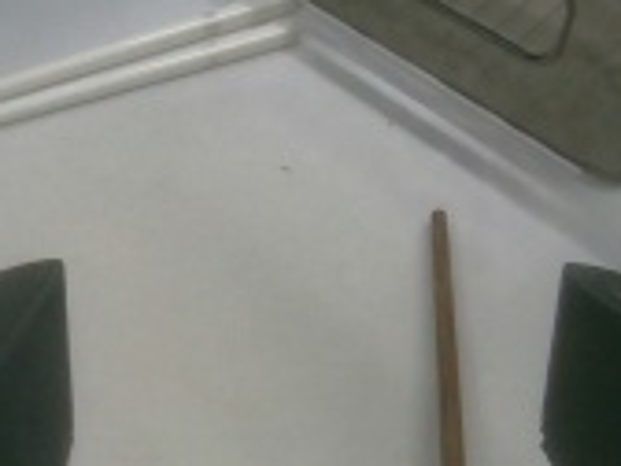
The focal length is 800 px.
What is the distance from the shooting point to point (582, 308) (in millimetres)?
97

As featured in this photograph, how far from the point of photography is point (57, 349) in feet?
0.298

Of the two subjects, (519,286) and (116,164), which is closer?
(519,286)

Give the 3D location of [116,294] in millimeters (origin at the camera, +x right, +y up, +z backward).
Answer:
(-59, -18, -237)

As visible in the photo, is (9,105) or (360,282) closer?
(360,282)

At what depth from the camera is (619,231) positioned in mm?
248

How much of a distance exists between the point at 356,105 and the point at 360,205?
41mm

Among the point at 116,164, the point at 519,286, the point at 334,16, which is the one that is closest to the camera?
the point at 519,286

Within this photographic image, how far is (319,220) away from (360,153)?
0.096 ft

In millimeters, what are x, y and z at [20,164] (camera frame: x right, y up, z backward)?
(-98, 23, -264)

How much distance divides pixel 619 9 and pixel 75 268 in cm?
16.6

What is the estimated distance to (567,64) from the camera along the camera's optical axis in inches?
9.21

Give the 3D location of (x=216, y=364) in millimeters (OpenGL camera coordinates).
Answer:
(-27, -37, -224)

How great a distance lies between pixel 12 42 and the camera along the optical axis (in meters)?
0.295

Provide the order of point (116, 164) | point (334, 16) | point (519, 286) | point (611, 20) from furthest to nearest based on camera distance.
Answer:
1. point (334, 16)
2. point (116, 164)
3. point (519, 286)
4. point (611, 20)

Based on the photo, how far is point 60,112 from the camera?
0.276 m

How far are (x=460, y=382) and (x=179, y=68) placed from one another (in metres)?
0.147

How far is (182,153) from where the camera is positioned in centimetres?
26.6

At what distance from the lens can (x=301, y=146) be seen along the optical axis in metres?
0.268

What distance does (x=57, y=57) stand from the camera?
291 millimetres

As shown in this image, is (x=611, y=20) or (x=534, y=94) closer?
(x=611, y=20)

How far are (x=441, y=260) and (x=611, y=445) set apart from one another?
0.146m
